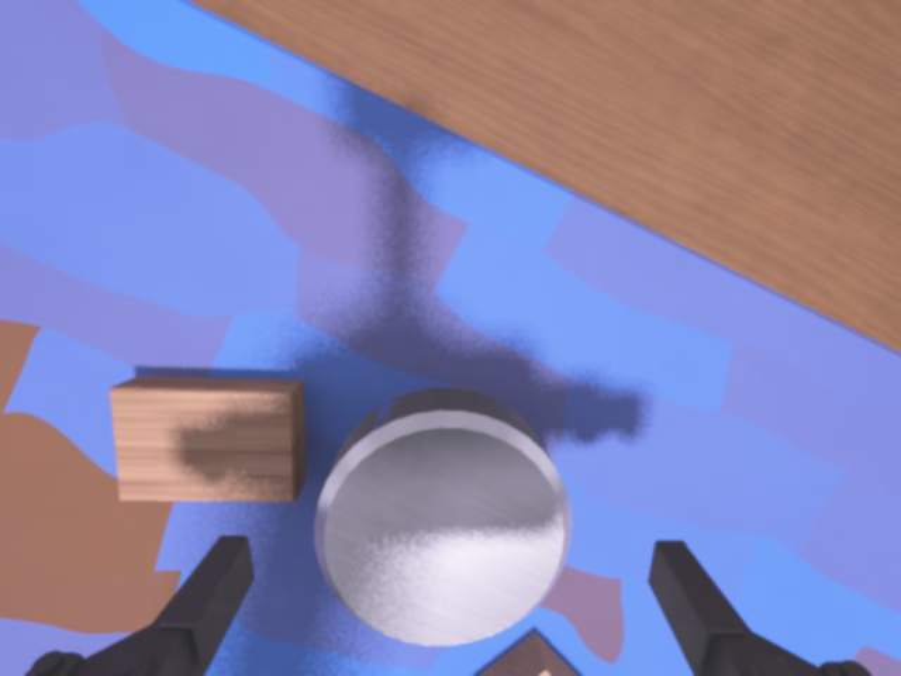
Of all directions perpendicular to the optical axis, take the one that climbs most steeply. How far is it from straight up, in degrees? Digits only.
80
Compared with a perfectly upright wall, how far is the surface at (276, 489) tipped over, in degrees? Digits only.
90
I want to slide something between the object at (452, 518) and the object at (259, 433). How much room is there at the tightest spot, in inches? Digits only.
0.4
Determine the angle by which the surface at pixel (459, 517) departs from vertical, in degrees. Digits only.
90
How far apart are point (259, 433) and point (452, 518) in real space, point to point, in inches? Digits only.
2.8
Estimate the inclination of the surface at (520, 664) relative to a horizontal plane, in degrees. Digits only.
90
